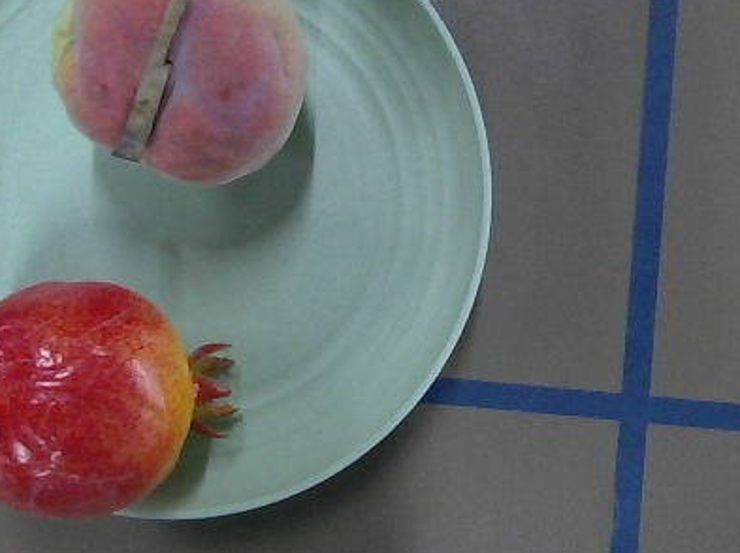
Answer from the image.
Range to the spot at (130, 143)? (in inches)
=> 10.5
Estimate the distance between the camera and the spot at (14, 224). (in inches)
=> 13.1
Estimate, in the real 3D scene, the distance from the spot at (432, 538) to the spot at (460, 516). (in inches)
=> 0.5
